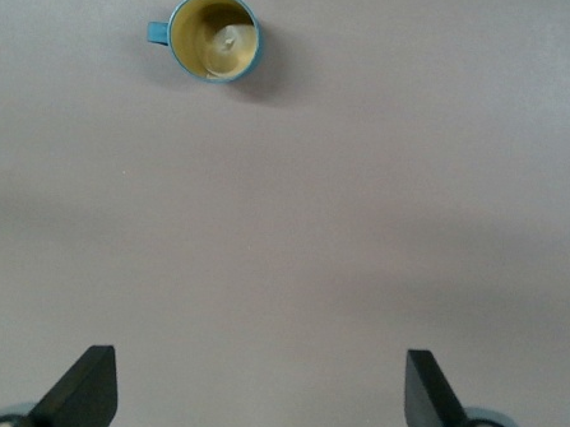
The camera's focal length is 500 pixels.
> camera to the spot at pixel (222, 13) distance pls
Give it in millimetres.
508mm.
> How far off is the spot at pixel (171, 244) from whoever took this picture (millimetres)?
590mm.
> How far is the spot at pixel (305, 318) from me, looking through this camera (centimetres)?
60.6cm.
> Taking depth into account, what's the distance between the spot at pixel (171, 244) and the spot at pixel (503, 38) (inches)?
17.3in.
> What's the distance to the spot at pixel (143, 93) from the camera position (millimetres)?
545mm.
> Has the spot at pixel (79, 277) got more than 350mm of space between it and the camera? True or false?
True.
